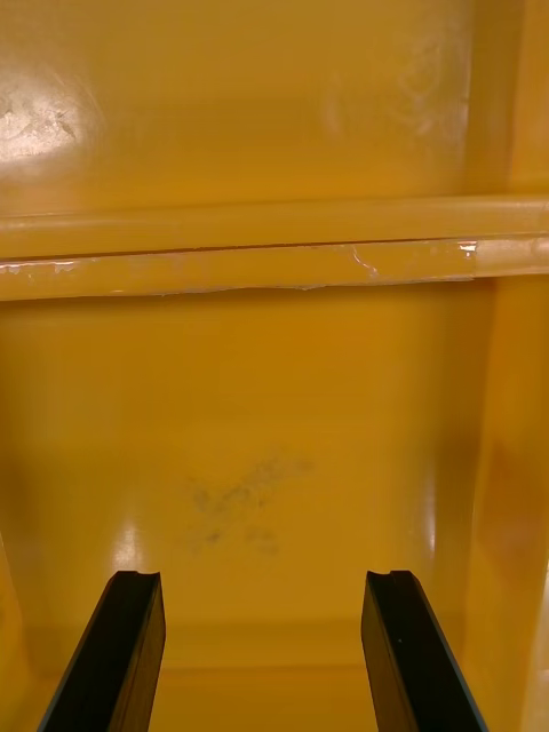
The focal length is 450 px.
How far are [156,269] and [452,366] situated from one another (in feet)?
0.561

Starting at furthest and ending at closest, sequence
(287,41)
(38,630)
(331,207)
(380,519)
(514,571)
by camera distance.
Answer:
(38,630)
(380,519)
(514,571)
(287,41)
(331,207)

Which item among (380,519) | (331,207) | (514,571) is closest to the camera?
(331,207)

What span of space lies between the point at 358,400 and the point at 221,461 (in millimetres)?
89

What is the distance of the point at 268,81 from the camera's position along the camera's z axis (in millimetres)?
214

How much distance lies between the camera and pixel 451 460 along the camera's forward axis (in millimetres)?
270

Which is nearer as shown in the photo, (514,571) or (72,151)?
(72,151)

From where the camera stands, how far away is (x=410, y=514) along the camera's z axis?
0.918ft

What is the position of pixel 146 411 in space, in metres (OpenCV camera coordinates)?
(-0.068, 0.026, 0.262)

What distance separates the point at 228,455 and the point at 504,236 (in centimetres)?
18.2

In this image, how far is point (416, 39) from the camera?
0.209 metres

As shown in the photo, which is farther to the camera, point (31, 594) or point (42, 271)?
point (31, 594)

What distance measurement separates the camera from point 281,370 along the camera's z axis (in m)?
0.254

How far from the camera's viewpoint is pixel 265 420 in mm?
263

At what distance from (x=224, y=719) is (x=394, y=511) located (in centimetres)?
17.7

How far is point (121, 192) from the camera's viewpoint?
0.748 feet

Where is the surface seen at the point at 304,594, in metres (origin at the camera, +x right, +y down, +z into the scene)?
(0.026, 0.151, 0.297)

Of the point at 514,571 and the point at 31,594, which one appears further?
the point at 31,594

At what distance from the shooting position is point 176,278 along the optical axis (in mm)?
177

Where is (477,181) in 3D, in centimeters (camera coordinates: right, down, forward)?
(10.7, -9.3, 22.6)

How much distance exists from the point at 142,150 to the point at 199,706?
345 millimetres

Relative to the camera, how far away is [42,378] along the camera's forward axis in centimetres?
25.7

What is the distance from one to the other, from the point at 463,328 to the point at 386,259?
0.098 metres
